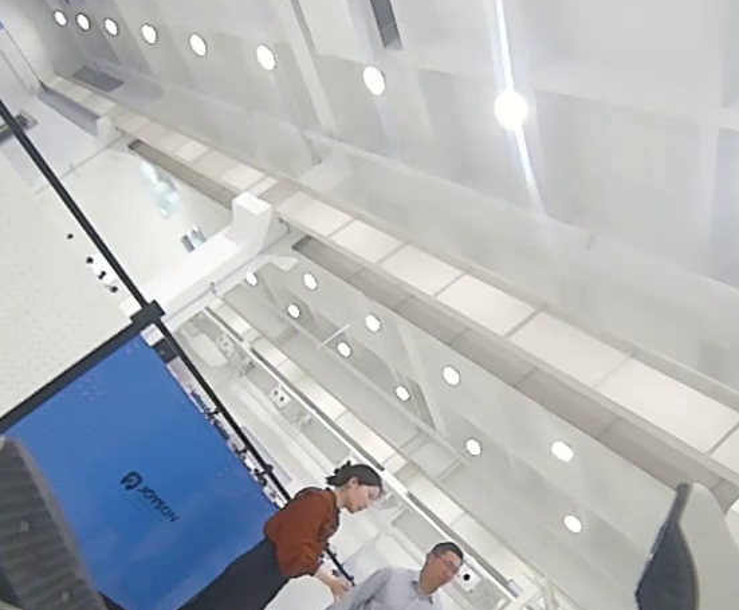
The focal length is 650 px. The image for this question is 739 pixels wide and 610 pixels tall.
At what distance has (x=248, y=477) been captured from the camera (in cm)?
320.0

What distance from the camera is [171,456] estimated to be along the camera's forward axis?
288.5 cm

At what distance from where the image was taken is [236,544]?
10.790 ft

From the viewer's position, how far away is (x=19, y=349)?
2.361 m

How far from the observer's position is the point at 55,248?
235.1 centimetres
